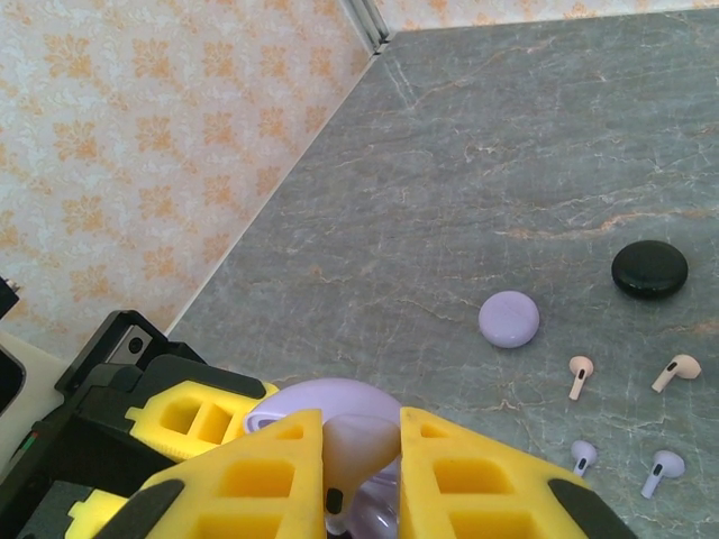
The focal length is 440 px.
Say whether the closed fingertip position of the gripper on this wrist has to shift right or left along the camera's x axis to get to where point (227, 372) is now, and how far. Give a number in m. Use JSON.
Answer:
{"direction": "left", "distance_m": 0.043}

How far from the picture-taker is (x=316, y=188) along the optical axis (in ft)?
2.038

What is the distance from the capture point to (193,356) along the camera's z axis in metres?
0.178

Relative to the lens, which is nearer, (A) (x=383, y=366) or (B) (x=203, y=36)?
(A) (x=383, y=366)

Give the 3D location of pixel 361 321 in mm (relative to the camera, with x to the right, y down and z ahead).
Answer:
(-3, 59, 460)

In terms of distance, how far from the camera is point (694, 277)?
0.328 meters

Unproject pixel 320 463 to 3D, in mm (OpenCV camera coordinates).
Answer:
(-7, 31, 69)

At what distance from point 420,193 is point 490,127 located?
0.114 meters

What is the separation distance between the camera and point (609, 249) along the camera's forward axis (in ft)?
1.216

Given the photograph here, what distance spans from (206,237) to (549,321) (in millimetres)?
536

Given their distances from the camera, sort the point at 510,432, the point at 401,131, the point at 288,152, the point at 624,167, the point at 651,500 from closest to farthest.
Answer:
the point at 651,500
the point at 510,432
the point at 624,167
the point at 401,131
the point at 288,152

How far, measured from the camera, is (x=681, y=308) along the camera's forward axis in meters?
0.322

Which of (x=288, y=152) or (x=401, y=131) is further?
(x=288, y=152)

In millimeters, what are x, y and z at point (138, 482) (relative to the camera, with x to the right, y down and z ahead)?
(-75, 72, 145)

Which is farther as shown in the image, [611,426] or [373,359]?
[373,359]

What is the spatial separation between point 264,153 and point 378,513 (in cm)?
69.2

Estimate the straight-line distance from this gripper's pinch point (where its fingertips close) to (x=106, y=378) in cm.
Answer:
9.1

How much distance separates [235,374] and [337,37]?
75.8 centimetres

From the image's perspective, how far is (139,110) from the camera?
22.88 inches

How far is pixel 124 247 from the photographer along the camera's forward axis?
61.8 centimetres

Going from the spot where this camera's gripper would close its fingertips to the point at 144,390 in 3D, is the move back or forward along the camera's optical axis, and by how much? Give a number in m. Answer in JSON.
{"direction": "forward", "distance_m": 0.039}

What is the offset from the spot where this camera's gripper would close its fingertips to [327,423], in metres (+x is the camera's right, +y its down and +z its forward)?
(-0.007, -0.005, -0.008)

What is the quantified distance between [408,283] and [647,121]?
277mm

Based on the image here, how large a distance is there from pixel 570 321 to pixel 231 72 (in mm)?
576

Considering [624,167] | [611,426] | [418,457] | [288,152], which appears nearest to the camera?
[418,457]

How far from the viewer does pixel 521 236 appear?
1.374ft

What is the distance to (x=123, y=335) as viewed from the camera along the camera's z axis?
0.161 metres
